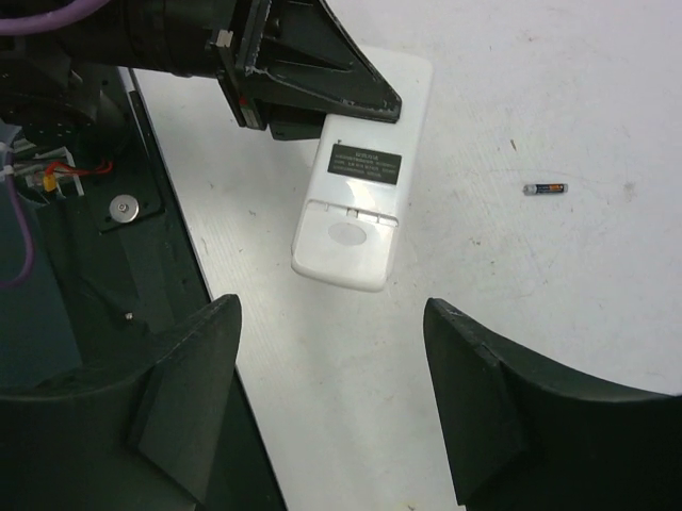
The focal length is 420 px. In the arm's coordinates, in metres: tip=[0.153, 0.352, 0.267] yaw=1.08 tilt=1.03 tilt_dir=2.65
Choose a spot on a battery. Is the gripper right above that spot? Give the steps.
Battery: at (531, 188)
Where the gripper would land: (332, 316)
Offset right in the picture ≈ 0.201 m
Offset up in the picture ≈ 0.129 m
Picture right, in the arm's axes = (cos(yaw), sin(yaw)) = (cos(1.08), sin(1.08)) = (0.471, 0.882)
Picture up, in the arm's axes = (-sin(yaw), cos(yaw)) = (-0.882, 0.471)
Move = offset right × picture right + offset up × picture up = 0.201 × (0.471, 0.882) + 0.129 × (-0.882, 0.471) = (-0.019, 0.238) m
Goal = tip + move = (0.153, 0.352) + (-0.019, 0.238) = (0.134, 0.590) m
Distance to move = √((-0.019)² + 0.238²) = 0.239 m
Lined up (within 0.02 m)? 0.239 ≥ 0.02, so no
